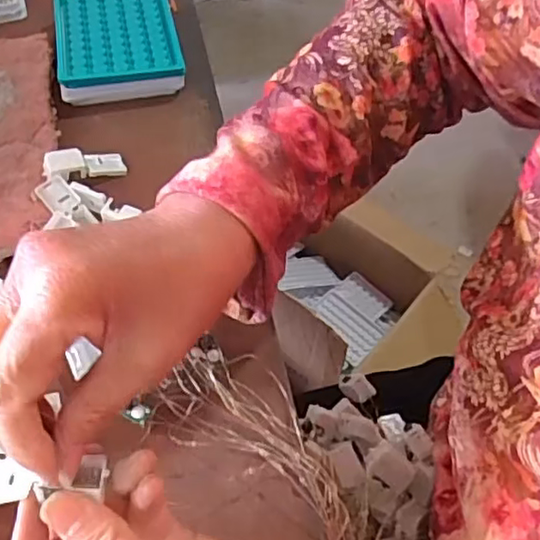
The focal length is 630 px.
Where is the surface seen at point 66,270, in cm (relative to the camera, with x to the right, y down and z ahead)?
(-6.8, 0.0, 20.3)

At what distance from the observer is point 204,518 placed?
295 mm

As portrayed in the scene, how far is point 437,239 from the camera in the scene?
1.479m

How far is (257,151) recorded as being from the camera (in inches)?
10.80

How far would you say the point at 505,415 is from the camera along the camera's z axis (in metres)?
0.286

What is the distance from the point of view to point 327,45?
1.057 ft

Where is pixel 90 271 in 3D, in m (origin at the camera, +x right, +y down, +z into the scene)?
(-0.061, 0.000, 0.207)

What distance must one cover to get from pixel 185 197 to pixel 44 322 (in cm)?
8.6

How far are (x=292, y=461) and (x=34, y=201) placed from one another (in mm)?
224

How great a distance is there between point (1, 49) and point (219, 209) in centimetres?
35.0

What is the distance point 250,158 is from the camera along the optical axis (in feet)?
0.888

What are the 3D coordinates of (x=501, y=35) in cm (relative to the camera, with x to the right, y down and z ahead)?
(10.4, -10.8, 29.8)

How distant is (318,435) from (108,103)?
29.0 cm

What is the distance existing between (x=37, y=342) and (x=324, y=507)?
0.170 metres

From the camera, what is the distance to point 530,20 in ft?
0.915

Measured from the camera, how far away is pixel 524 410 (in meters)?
0.277

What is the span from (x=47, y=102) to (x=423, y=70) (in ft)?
0.906

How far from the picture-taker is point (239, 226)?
0.829ft
